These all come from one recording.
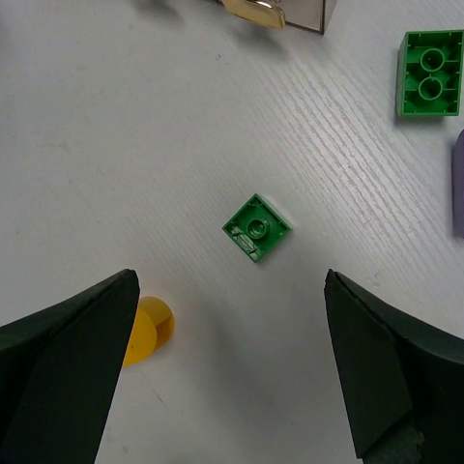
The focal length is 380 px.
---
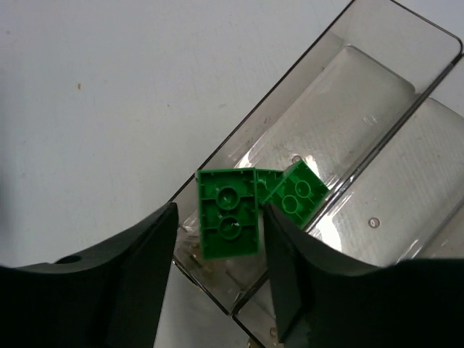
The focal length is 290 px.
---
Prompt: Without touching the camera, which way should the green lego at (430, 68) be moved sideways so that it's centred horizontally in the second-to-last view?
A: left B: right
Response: A

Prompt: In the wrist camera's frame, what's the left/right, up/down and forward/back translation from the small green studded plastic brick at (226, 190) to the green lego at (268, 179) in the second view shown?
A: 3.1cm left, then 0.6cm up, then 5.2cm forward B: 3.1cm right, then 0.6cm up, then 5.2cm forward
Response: B

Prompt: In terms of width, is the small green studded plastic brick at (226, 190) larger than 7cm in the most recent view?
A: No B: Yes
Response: A

